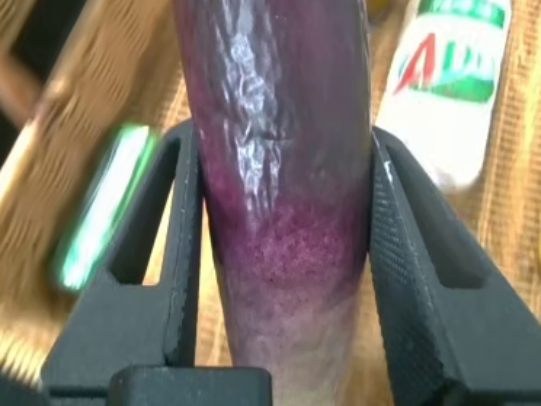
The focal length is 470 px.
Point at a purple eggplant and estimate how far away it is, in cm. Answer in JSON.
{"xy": [269, 112], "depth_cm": 8.5}
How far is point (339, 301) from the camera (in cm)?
10.2
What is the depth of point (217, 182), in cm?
9.4
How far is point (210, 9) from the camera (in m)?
0.084
